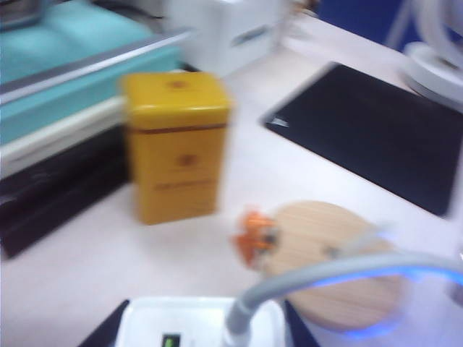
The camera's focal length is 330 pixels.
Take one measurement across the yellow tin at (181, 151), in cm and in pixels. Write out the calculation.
True size ≈ 14.1 cm
Edge pixels: (174, 73), (187, 217)
Size in pixels = √((187 − 174)² + (217 − 73)²) = 145 px
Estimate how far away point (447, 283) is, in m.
0.33
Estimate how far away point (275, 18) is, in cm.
60.6
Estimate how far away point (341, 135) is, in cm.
49.3
